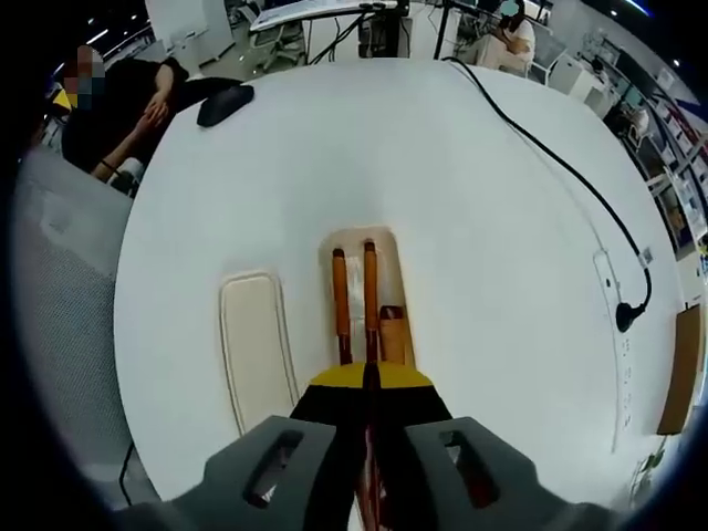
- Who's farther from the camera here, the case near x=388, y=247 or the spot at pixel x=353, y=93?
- the spot at pixel x=353, y=93
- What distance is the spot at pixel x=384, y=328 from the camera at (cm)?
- 14.4 cm
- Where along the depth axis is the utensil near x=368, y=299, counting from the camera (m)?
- 0.153 m
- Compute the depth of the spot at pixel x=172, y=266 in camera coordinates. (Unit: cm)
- 16.7 cm
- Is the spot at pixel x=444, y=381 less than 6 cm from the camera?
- no
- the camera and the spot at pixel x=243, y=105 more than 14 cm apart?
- yes
